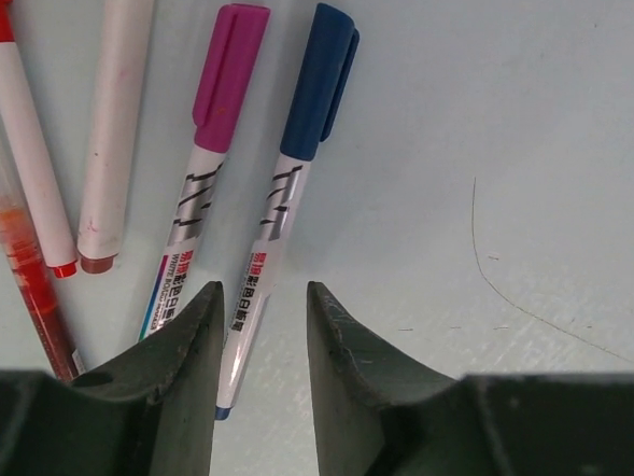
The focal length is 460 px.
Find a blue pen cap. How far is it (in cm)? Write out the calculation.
Pixel: (324, 66)
Edges: (302, 160), (341, 11)
Size in pixels = sqrt((341 - 302)**2 + (160 - 11)**2) = 154 px
Actual size ~ 4.1 cm
Distance from the camera = focal length * actual size / size in pixels = 460 * 4.1 / 154 = 12.2 cm
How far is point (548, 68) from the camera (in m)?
0.137
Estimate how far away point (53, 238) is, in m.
0.145
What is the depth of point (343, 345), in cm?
9.3
